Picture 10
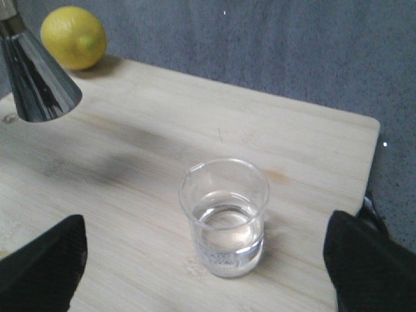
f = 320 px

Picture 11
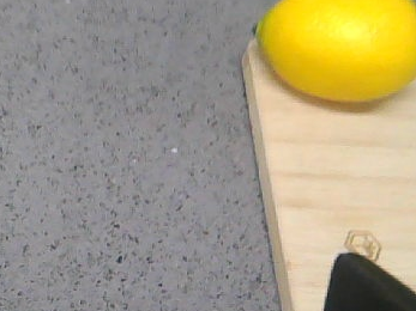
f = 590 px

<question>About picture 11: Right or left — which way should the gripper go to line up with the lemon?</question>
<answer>right</answer>
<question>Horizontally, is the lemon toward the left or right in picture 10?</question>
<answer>left</answer>
